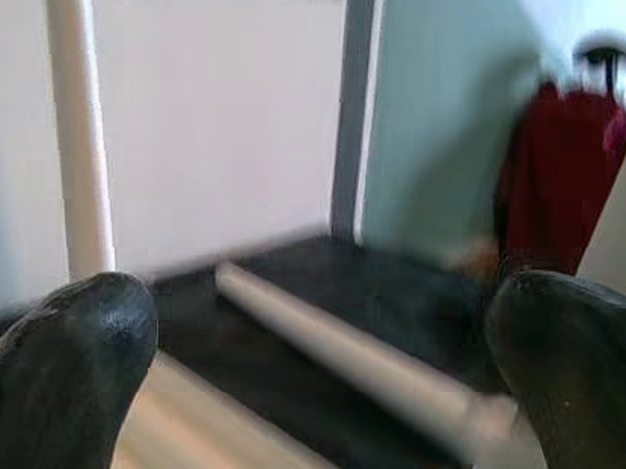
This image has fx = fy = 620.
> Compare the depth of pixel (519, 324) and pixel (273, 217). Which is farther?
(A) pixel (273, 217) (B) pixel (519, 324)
(A)
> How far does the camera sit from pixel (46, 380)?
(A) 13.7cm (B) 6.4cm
(B)
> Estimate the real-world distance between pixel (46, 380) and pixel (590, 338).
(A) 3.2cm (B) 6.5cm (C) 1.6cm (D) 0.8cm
(B)
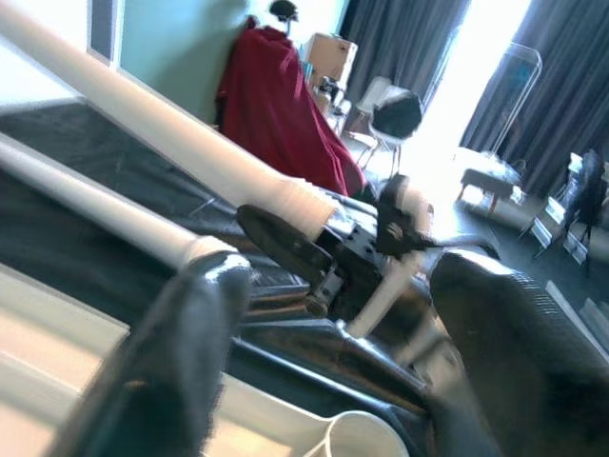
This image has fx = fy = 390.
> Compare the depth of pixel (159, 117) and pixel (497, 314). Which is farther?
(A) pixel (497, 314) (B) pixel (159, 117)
(B)
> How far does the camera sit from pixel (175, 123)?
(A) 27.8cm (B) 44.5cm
(A)
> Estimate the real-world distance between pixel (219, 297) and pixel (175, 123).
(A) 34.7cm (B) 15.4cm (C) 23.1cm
(C)
